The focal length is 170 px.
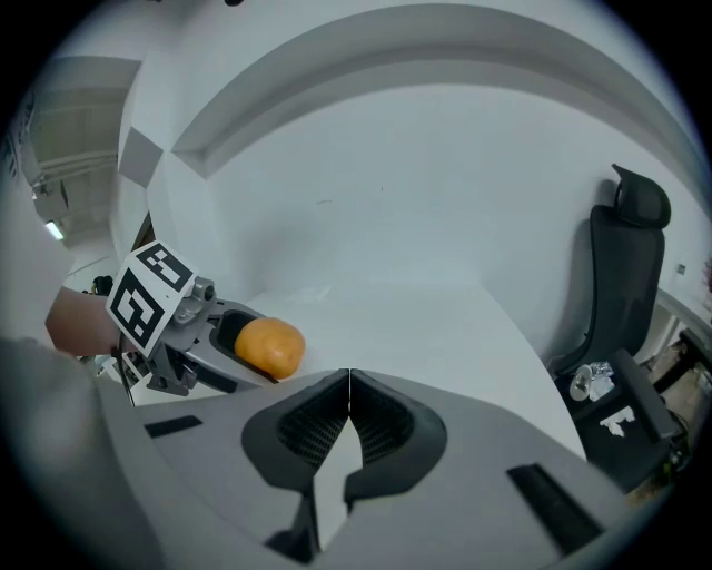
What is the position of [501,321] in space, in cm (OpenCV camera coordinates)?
(29.2, 7.2, 27.2)

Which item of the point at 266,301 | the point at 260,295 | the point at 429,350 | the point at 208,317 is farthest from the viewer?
the point at 260,295

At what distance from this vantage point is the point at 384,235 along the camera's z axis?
453mm

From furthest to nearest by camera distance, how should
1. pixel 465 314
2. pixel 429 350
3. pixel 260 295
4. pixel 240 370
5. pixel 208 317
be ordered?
pixel 260 295
pixel 465 314
pixel 429 350
pixel 208 317
pixel 240 370

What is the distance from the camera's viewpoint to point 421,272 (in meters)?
0.466

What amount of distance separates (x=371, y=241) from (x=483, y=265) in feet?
1.080

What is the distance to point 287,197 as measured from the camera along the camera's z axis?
1.572 feet

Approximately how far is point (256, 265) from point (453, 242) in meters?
0.707

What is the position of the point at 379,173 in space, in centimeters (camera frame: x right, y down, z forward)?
(6.3, -29.1, 38.7)

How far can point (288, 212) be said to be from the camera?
0.499 m

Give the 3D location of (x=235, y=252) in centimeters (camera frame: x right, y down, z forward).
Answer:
(-52.7, -14.6, 63.8)

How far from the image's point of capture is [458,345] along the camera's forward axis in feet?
0.824

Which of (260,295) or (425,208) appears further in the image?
(260,295)

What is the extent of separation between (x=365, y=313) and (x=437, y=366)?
0.675ft

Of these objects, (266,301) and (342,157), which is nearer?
(342,157)

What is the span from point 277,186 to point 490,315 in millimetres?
682

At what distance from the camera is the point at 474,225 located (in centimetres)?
37.4

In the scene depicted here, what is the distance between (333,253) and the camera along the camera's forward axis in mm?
517

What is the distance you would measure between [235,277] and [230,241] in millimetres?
179

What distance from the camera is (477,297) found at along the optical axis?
36.6 centimetres

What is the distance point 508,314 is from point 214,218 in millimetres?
1218

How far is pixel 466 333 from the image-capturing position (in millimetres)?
271

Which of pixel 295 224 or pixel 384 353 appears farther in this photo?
pixel 295 224
